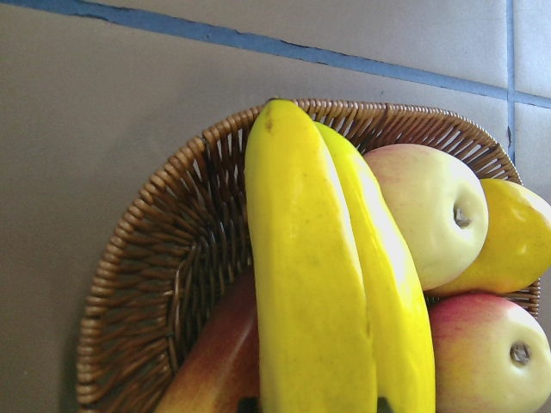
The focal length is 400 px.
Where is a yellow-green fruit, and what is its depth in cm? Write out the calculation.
Location: (513, 258)
Edge pixels: (483, 290), (531, 191)
Size in pixels = sqrt((531 - 483)^2 + (290 - 191)^2) = 110 px
Real size ≈ 6.9 cm
Depth = focal length * real size / size in pixels = 400 * 6.9 / 110 = 25.1 cm
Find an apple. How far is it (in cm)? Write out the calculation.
Location: (433, 194)
Edge pixels: (410, 144), (465, 267)
Size in pixels = sqrt((465 - 410)^2 + (267 - 144)^2) = 135 px
Real size ≈ 7.0 cm
Depth = focal length * real size / size in pixels = 400 * 7.0 / 135 = 20.7 cm
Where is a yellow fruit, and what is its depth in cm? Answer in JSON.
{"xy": [314, 329], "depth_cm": 13.2}
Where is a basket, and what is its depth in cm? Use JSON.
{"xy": [178, 247], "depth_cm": 19.8}
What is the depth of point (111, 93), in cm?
19.3
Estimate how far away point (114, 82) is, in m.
0.194
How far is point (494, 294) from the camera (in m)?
0.261
